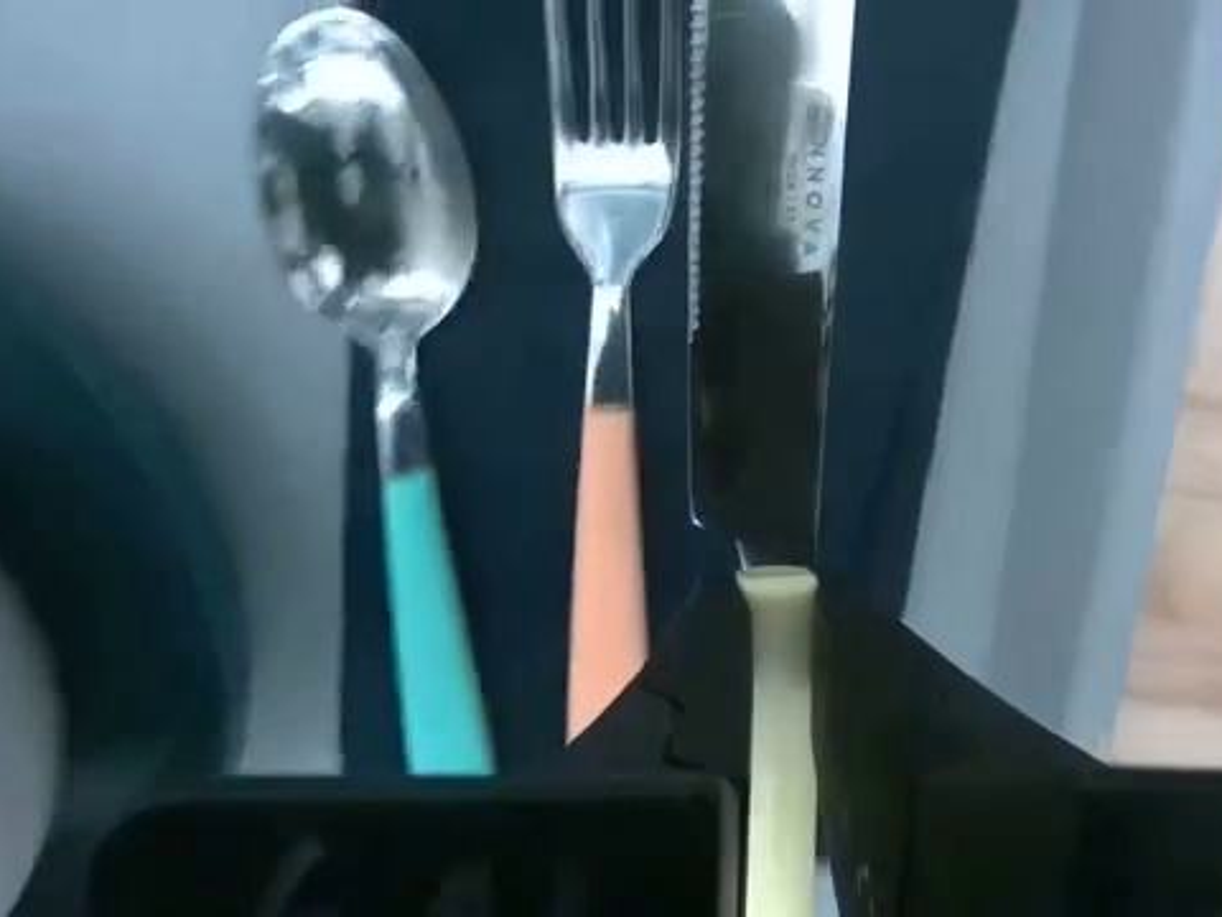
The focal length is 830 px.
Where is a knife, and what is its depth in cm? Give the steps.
Pixel: (772, 62)
Endpoints: (694, 453), (821, 459)
Apparent span = √((821 − 694)² + (459 − 453)²) = 127 px
Actual span ≈ 1.5 cm
Depth = focal length × actual span ÷ apparent span = 830 × 1.5 ÷ 127 = 9.8 cm
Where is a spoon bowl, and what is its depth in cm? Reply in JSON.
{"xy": [365, 174], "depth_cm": 15.5}
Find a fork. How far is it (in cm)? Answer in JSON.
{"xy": [619, 149], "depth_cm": 16.0}
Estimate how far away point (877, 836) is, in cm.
6.6
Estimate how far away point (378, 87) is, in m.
0.152
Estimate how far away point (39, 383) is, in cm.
18.6
